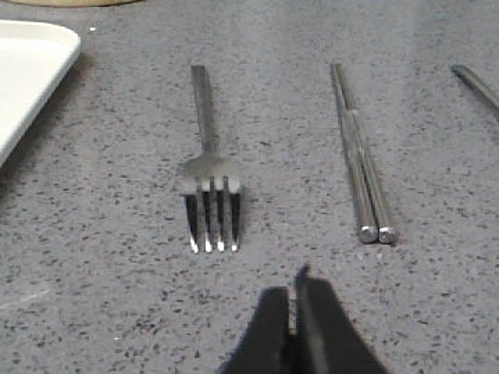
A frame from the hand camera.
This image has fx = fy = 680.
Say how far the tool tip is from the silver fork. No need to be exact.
Distance from the claw tips to the silver fork is estimated at 18 centimeters.
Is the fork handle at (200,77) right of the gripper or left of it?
To bring the tool in line with the fork handle at (200,77), nudge it left.
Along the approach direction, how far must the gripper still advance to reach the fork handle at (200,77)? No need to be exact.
In the pointing direction, the distance still to close between the jaws and the fork handle at (200,77) is 29 centimeters.
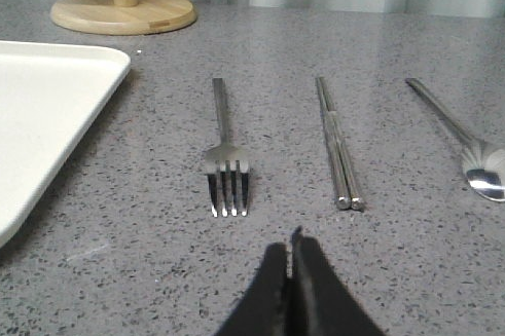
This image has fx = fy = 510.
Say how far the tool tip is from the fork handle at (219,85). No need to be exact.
Distance from the claw tips to the fork handle at (219,85) is estimated at 30 centimeters.
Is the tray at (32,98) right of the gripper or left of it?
To bring the tool in line with the tray, nudge it left.
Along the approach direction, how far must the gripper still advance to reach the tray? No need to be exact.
In the pointing direction, the distance still to close between the jaws and the tray is 24 centimeters.
